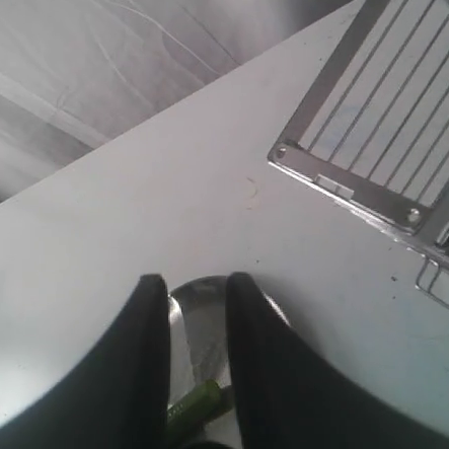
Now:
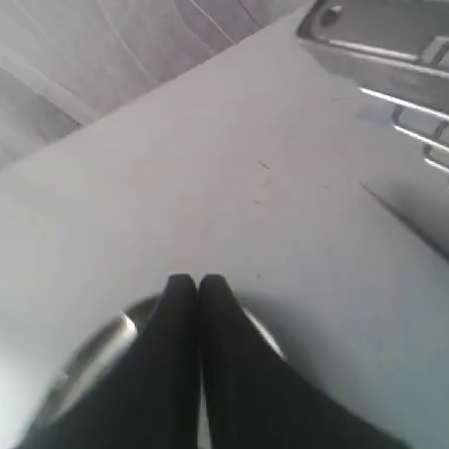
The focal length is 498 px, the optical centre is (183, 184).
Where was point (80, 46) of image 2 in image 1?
[83, 82]
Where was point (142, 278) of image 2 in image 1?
[169, 273]
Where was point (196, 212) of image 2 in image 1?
[205, 219]
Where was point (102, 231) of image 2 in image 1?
[128, 239]
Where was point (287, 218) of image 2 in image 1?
[275, 219]
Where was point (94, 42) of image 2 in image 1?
[96, 78]
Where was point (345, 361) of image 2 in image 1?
[322, 313]
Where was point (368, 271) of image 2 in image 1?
[333, 252]
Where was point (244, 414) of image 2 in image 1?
on the gripper
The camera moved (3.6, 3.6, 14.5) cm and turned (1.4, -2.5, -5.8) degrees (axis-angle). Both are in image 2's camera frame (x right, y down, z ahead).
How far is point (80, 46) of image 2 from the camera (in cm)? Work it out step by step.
Same point in image 1: (83, 82)
Lens distortion: small
Without the rotation = (83, 82) rotated by (-1.4, 2.5, 5.8) degrees = (116, 87)
Parallax in y = 87 − 46 = 41 px
Pixels from centre = 87 − 184 = -97 px
Depth = (focal length × move down − pixels from centre × move ahead) / parallax = (498 × 3.6 − (-97) × 14.5) / 41 = (1792.8 − (-1406.5)) / 41 = 3199.3 / 41 = 78.0 cm
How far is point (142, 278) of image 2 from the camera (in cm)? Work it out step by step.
Same point in image 1: (169, 273)
Lens distortion: small
Without the rotation = (169, 273) rotated by (-1.4, 2.5, 5.8) degrees = (181, 285)
Parallax in x = 181 − 142 = 39 px
Pixels from centre = 181 − 183 = -2 px
Depth = (focal length × move right − pixels from centre × move ahead) / parallax = (498 × 3.6 − (-2) × 14.5) / 39 = (1792.8 − (-29)) / 39 = 1821.8 / 39 = 46.7 cm
